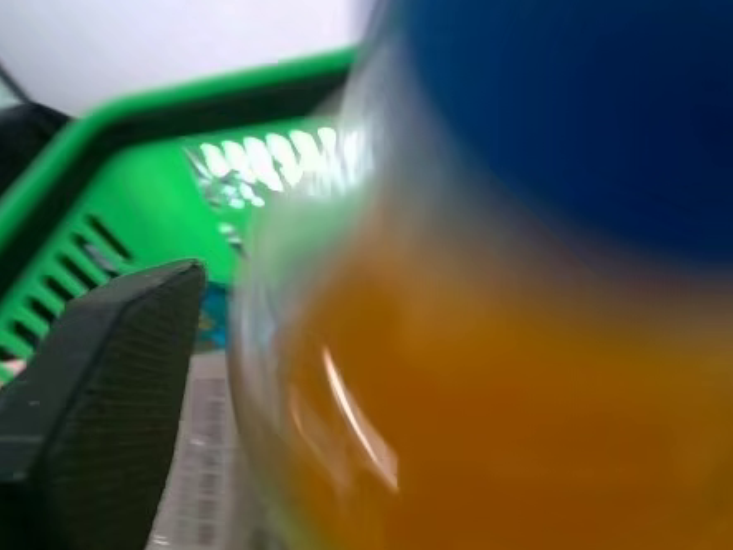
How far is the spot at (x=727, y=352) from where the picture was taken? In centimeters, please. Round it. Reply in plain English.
The distance between the lens and the spot at (x=727, y=352) is 6 centimeters.
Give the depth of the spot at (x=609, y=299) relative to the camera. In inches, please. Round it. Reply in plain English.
The spot at (x=609, y=299) lies at roughly 3 inches from the camera.
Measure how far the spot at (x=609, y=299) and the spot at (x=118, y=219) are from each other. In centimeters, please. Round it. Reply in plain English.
From the spot at (x=609, y=299) to the spot at (x=118, y=219) it is 29 centimeters.
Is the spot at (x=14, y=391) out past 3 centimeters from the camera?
Yes.
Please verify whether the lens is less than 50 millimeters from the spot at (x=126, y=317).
No.
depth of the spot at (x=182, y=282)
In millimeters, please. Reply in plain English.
Seen from the camera, the spot at (x=182, y=282) lies at a depth of 87 millimeters.
